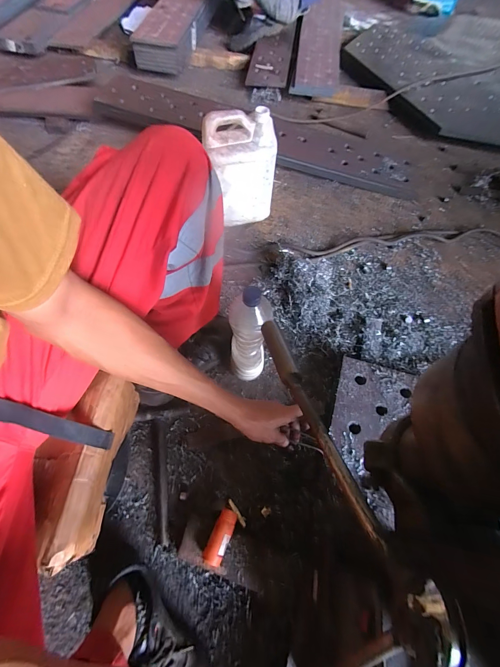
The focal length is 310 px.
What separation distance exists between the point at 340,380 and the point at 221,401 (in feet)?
1.133

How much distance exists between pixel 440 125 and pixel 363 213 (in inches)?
21.09

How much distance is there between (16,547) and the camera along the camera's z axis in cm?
35.1

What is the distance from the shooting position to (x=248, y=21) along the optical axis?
154.1 centimetres

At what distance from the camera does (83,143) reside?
124.0 centimetres

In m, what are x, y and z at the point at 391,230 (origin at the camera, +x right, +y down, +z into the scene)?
(0.459, -0.334, 1.006)

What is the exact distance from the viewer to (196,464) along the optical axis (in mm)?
674

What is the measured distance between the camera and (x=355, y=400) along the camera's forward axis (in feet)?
2.197

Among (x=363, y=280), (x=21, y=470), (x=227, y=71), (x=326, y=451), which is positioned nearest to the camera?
(x=326, y=451)

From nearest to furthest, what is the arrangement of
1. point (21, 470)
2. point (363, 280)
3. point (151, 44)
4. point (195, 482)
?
point (21, 470), point (195, 482), point (363, 280), point (151, 44)

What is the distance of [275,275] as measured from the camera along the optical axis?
0.864 m

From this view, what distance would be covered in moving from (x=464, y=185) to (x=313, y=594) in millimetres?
1299

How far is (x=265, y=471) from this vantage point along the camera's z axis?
663 mm

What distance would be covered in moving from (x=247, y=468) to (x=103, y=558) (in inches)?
12.21

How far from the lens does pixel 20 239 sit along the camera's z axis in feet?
0.783

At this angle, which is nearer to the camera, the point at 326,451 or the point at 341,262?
the point at 326,451

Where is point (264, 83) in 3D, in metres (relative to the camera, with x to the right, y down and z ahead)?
(0.062, -1.088, 1.353)

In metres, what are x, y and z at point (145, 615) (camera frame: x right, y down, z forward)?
(-0.161, 0.433, 0.477)

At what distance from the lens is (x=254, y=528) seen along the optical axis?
2.016 ft

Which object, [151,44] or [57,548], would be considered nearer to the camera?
[57,548]

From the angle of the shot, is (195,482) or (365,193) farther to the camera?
(365,193)

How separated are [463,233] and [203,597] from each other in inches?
46.31

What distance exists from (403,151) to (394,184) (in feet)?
0.635
